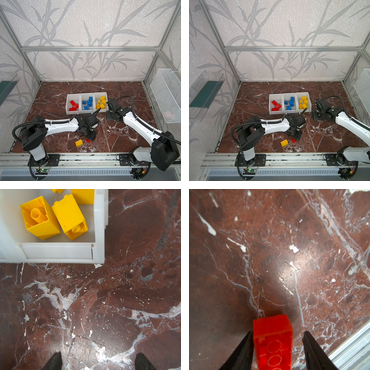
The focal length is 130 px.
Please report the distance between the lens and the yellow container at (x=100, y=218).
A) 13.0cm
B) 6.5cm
A) 13.0cm
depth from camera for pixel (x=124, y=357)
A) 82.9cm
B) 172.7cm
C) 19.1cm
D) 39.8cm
C) 19.1cm
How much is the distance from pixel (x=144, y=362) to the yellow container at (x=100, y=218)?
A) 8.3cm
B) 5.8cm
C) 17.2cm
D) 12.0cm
D) 12.0cm
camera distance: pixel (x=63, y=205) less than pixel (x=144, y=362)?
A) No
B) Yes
A) No
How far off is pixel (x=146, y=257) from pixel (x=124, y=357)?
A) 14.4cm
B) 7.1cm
A) 14.4cm
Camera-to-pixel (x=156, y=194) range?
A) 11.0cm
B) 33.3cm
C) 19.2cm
C) 19.2cm
